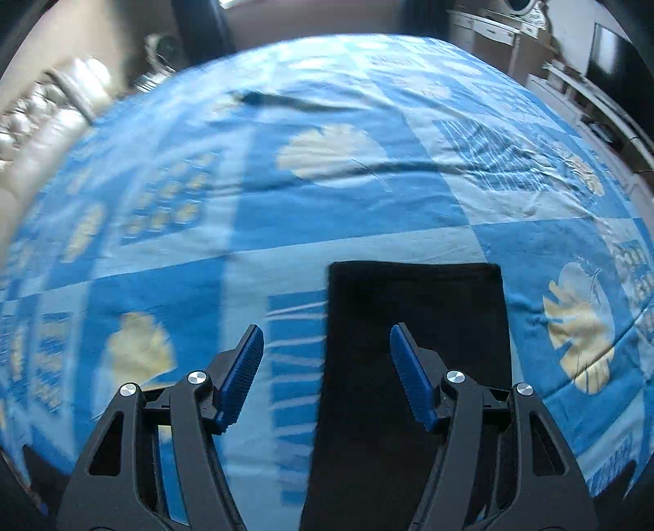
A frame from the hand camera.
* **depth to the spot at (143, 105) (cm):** 67.6
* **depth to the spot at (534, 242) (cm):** 18.9
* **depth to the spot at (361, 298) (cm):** 18.3
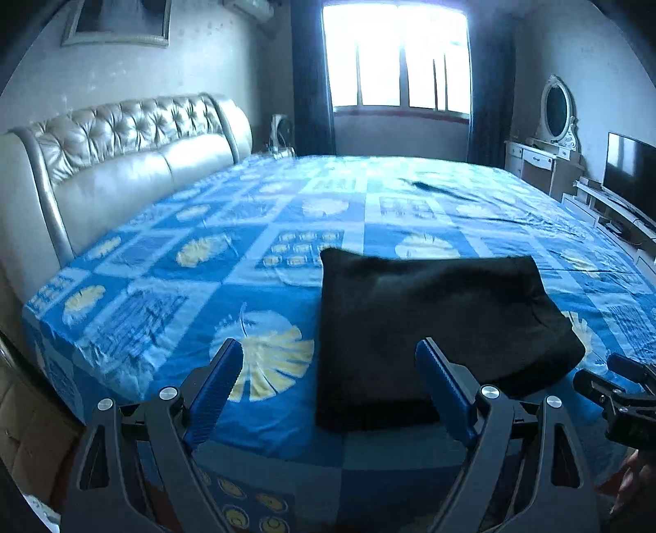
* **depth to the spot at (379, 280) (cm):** 29.1
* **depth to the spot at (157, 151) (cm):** 87.4
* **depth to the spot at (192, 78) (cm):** 122.3
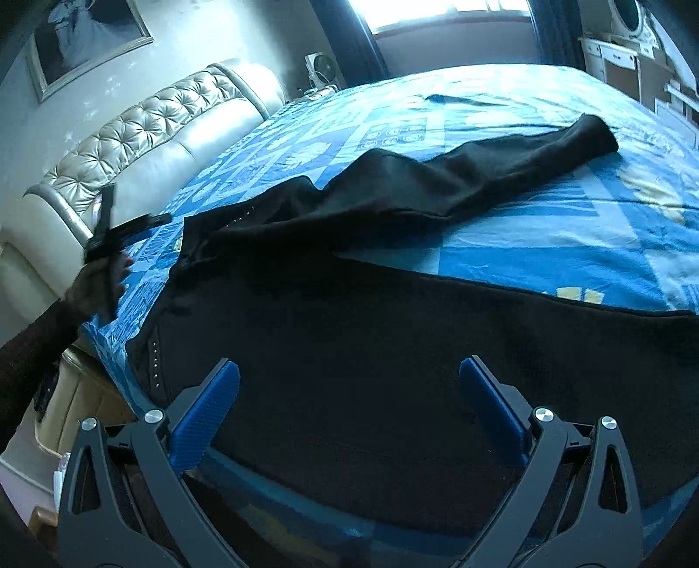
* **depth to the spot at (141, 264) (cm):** 60.1
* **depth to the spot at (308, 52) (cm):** 221.3
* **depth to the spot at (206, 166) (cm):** 110.6
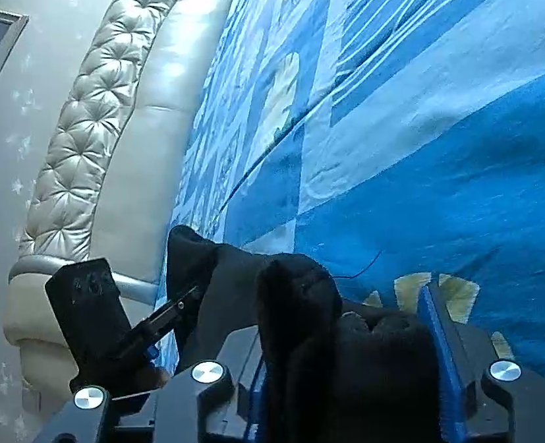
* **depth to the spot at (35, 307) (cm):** 116.2
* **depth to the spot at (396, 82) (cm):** 16.2
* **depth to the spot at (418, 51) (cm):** 14.9
